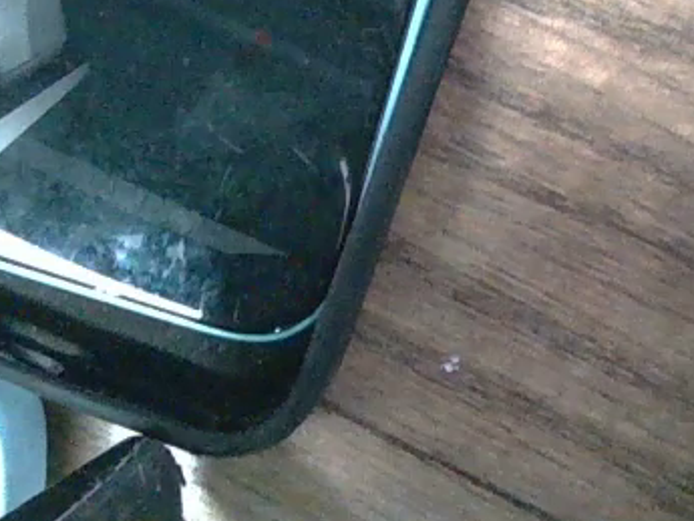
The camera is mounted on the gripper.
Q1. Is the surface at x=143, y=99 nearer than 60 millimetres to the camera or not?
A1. nope

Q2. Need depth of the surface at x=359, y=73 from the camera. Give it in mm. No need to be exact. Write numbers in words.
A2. ninety-five millimetres

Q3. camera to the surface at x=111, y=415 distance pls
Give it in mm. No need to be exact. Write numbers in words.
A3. one hundred three millimetres

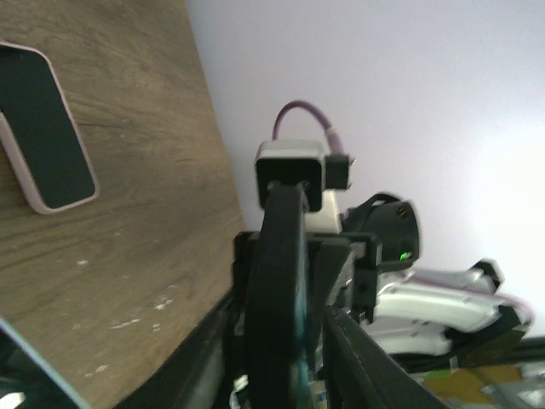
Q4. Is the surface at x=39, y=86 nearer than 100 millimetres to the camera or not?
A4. nope

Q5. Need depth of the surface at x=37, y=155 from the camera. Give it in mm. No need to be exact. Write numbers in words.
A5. two hundred ninety-five millimetres

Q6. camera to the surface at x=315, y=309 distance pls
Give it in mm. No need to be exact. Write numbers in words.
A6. one hundred sixty-six millimetres

